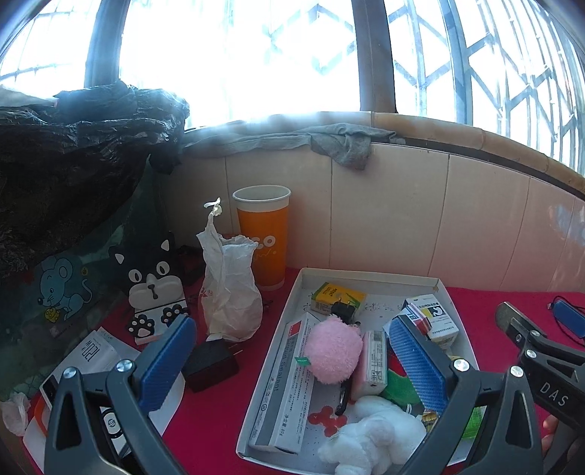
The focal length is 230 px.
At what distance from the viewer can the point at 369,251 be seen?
0.402 meters

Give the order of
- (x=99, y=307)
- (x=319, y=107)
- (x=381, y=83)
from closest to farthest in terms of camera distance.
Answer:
(x=99, y=307) < (x=381, y=83) < (x=319, y=107)

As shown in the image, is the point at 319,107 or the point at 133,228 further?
the point at 319,107

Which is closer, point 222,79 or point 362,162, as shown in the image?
point 362,162

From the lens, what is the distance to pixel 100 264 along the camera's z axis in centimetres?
29.7

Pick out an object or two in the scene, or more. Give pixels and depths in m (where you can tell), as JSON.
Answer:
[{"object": "white plush toy", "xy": [370, 440]}, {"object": "white cardboard tray", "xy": [370, 275], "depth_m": 0.372}, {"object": "cat-shaped stand", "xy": [151, 289], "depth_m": 0.317}, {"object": "yellow box", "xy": [337, 297], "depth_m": 0.330}, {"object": "pink pompom", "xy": [334, 355], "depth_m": 0.197}, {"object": "black charger", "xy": [210, 366], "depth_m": 0.215}]

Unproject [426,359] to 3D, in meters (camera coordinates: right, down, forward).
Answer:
(0.051, 0.045, 0.067)

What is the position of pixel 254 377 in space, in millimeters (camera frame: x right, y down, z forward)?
(-46, 171, 243)

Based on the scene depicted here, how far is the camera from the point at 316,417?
0.627ft

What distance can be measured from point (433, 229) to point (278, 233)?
0.268m

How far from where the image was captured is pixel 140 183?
383 millimetres

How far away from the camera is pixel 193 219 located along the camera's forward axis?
18.94 inches

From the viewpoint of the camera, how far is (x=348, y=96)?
457mm

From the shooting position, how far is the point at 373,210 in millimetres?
372

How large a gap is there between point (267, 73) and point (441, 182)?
47.7 centimetres

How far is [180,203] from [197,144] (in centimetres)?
14.7

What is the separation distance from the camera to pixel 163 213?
47.6cm

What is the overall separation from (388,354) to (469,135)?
0.385 metres
